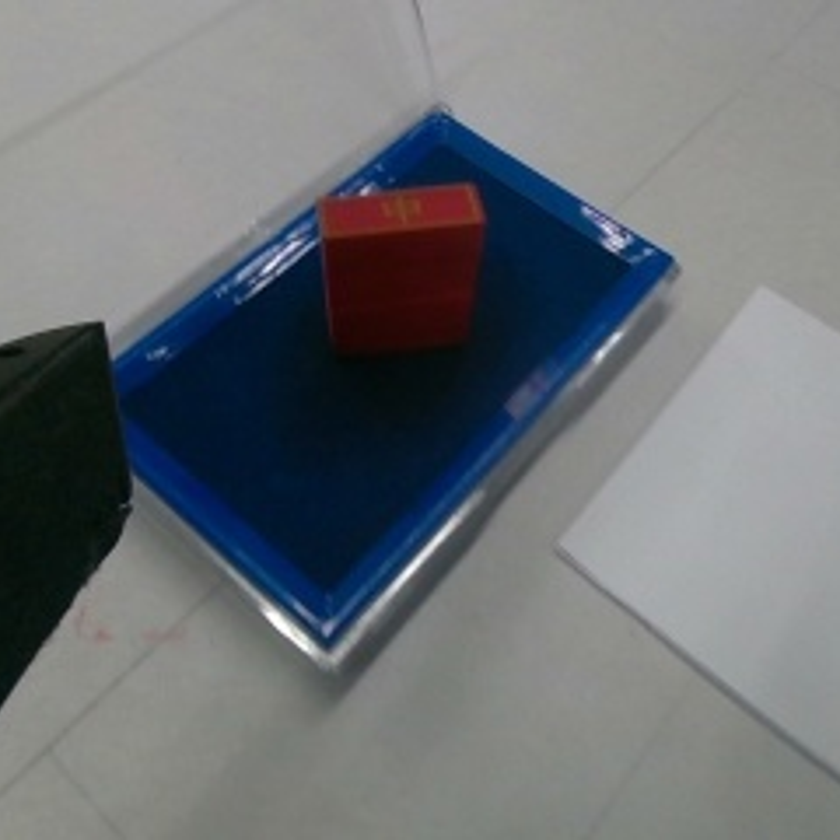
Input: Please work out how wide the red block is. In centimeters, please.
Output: about 3.3 cm
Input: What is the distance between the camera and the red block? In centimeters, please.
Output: about 15.9 cm
